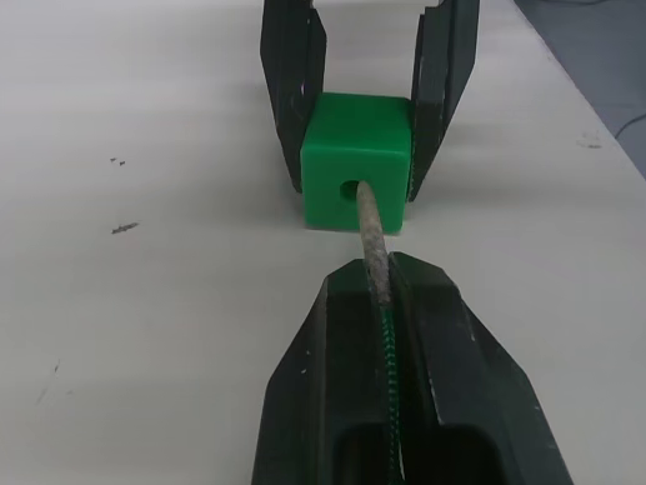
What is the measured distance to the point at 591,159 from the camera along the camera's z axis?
0.167m

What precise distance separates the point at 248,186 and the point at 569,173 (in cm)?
10.7

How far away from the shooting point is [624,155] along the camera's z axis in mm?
168

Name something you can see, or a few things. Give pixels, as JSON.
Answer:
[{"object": "lace", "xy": [370, 241]}]

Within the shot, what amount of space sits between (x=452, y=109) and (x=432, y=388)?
9.0cm

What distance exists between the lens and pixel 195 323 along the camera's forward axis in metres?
0.125

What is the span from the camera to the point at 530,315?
0.408 feet

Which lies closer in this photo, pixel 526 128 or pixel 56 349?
pixel 56 349

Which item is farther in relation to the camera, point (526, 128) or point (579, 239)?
point (526, 128)

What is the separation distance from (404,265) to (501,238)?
66mm

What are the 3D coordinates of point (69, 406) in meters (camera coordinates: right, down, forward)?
(-0.056, 0.037, 0.112)

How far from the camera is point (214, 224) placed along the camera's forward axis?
0.150 metres

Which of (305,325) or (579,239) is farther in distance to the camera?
(579,239)

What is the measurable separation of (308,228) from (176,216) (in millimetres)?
41

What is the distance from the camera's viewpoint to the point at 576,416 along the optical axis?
0.348 ft

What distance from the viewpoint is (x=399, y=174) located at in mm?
127

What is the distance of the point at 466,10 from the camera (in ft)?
0.417

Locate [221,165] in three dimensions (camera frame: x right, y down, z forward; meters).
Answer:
(-0.034, -0.026, 0.169)
